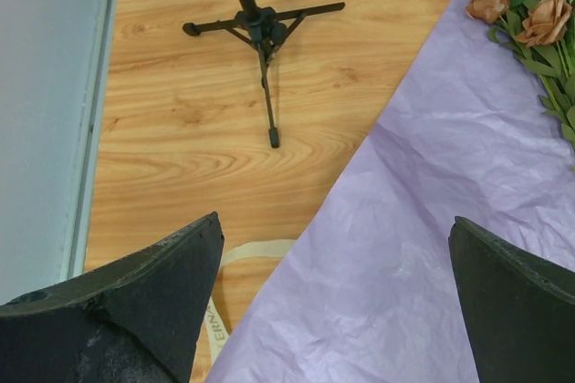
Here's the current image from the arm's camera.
With x set to the leafy peach rose branch at pixel (553, 0)'s center column, would img[:, :x] contain the cream ribbon at pixel (274, 248)'s center? Yes
To reach the leafy peach rose branch at pixel (553, 0) starting at the cream ribbon at pixel (274, 248), which would be the wrong way to move in the image, right or left? Left
